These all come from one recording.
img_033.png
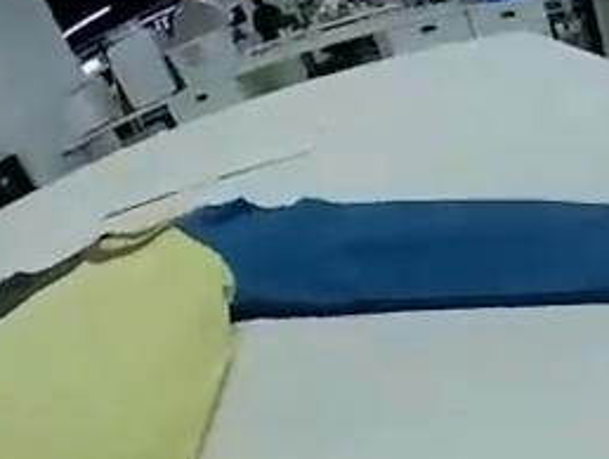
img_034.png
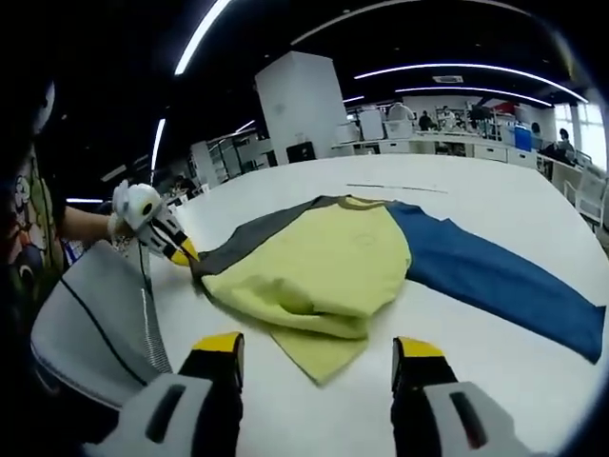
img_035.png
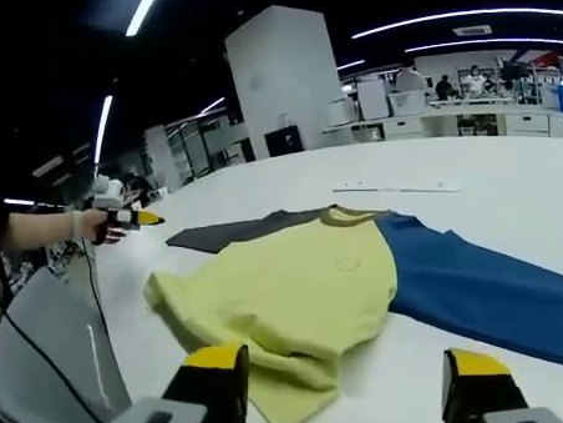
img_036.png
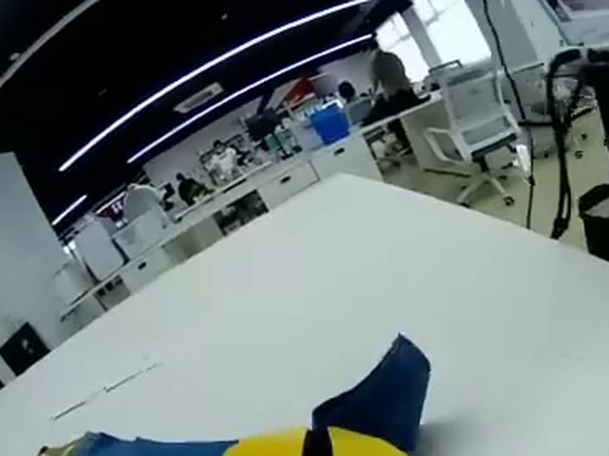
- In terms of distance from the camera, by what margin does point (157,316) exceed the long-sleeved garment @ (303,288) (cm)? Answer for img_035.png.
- Approx. 5.6 cm.
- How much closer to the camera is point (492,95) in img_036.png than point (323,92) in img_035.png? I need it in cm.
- 117.6 cm.
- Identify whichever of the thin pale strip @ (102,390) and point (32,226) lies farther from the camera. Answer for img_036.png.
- Point (32,226).
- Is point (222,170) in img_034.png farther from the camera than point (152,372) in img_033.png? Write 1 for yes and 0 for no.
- 1
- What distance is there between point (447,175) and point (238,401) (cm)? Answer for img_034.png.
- Approx. 67.5 cm.
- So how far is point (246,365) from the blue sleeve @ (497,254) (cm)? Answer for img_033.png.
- Approx. 14.6 cm.
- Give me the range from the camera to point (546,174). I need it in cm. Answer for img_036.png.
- Approx. 210.1 cm.
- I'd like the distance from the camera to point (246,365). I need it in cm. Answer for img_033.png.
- Approx. 24.1 cm.
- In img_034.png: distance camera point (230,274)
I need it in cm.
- Approx. 26.7 cm.
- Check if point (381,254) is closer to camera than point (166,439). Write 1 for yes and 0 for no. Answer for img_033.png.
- 0
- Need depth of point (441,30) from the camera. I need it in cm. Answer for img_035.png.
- Approx. 400.5 cm.
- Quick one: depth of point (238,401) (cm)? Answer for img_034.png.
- Approx. 6.2 cm.
